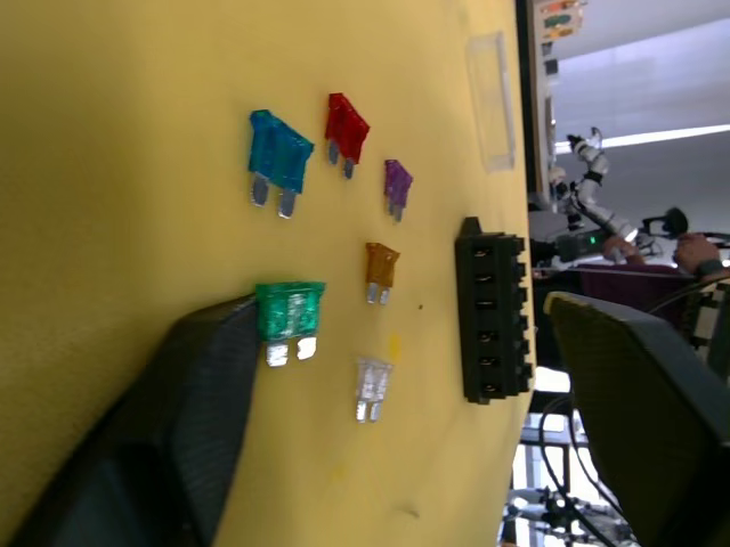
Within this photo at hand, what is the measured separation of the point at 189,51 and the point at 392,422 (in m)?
0.128

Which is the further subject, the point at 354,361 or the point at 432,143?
the point at 432,143

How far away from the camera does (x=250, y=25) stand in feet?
0.347

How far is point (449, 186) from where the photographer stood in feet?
0.820

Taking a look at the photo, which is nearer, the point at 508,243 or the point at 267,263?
the point at 267,263

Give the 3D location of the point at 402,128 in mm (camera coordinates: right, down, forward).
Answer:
(17, -58, 188)

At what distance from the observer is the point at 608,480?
0.253 feet

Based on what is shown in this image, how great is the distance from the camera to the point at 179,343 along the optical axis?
0.071 metres

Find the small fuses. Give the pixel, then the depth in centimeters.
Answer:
(380,270), 15.3 centimeters

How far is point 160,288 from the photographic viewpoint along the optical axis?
0.077m

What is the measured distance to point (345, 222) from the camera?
5.45 inches

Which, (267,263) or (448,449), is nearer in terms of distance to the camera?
(267,263)

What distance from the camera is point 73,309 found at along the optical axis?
0.064 m

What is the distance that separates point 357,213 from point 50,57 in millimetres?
94

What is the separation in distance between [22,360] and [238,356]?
0.031 meters

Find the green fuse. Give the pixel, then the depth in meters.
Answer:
(288, 311), 0.103 meters

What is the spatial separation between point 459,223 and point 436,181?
4.4 centimetres

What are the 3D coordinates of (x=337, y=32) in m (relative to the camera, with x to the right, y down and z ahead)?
(-0.008, -0.076, 0.144)

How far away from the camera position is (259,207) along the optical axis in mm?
103
